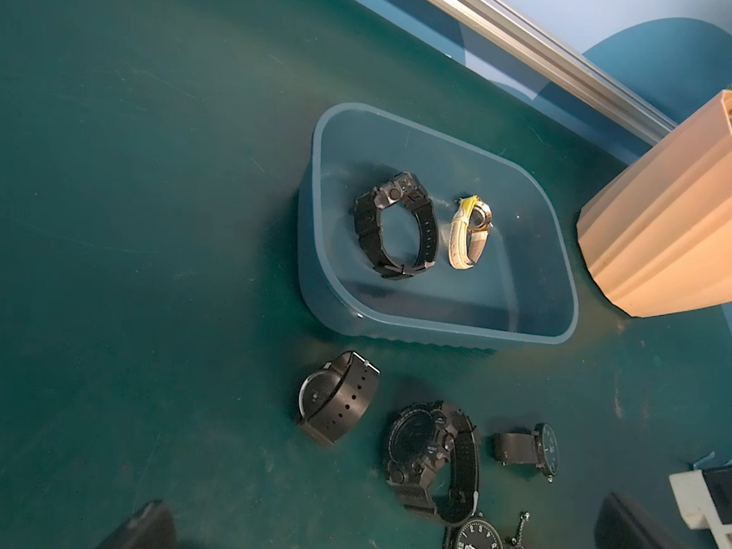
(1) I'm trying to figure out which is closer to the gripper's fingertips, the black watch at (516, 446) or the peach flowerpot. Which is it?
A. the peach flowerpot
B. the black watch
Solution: B. the black watch
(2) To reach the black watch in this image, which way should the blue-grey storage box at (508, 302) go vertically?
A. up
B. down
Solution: B. down
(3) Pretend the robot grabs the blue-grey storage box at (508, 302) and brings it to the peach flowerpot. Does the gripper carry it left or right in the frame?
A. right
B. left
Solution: A. right
